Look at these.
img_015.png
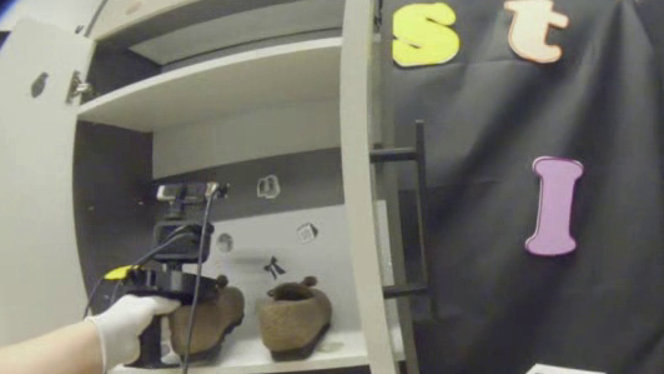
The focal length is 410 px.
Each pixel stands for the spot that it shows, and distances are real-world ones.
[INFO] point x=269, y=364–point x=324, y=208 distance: 36.7 centimetres.
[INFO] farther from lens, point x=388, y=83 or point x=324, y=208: Point x=324, y=208.
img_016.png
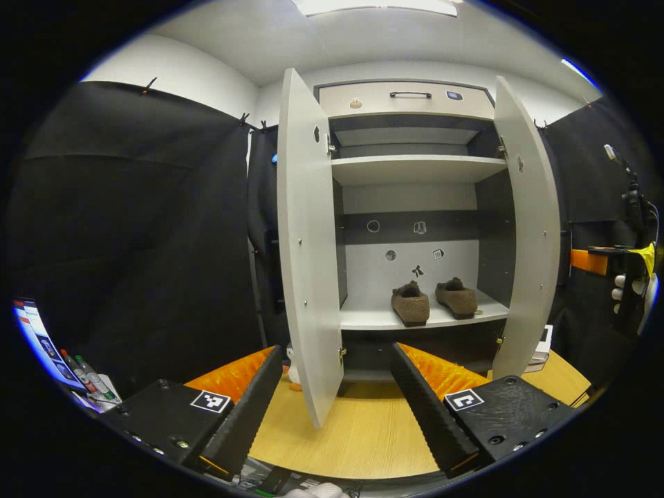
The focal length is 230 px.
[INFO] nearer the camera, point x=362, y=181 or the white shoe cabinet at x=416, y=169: The white shoe cabinet at x=416, y=169.
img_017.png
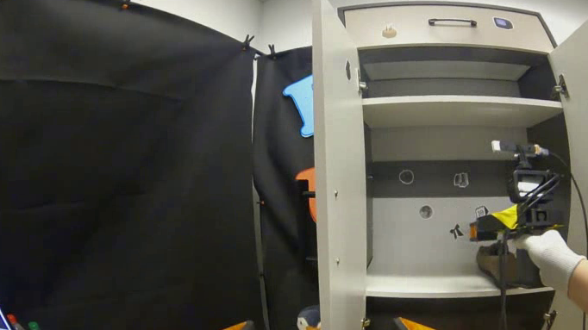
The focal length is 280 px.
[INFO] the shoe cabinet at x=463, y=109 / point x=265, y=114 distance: 79.8 centimetres.
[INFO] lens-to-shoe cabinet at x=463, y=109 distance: 49.6 centimetres.
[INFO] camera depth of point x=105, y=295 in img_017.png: 54.9 centimetres.
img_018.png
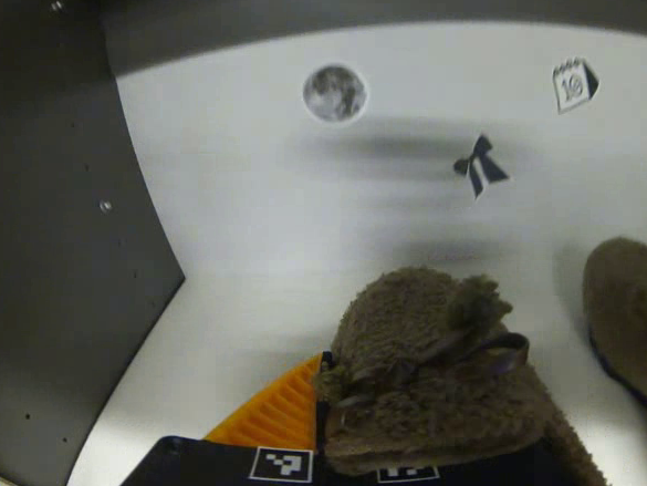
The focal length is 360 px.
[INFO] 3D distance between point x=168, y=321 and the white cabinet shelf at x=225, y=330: 5.2 centimetres.
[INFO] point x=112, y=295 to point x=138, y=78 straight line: 16.4 centimetres.
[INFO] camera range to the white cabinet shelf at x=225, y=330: 24.5 centimetres.
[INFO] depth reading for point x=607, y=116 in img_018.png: 16.7 centimetres.
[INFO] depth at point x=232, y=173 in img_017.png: 101.9 centimetres.
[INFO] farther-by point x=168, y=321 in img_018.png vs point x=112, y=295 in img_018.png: 5.2 centimetres.
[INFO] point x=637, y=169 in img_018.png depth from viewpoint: 18.7 centimetres.
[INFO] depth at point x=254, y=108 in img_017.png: 114.2 centimetres.
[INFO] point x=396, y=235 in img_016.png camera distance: 69.3 centimetres.
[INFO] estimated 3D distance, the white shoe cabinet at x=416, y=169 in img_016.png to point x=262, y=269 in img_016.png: 84.5 centimetres.
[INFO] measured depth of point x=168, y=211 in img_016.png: 61.9 centimetres.
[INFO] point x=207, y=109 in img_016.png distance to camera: 67.3 centimetres.
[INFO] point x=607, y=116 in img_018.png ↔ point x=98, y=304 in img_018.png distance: 36.3 centimetres.
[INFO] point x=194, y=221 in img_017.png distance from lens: 85.5 centimetres.
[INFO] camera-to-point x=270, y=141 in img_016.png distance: 99.7 centimetres.
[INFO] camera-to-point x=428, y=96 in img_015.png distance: 103.8 centimetres.
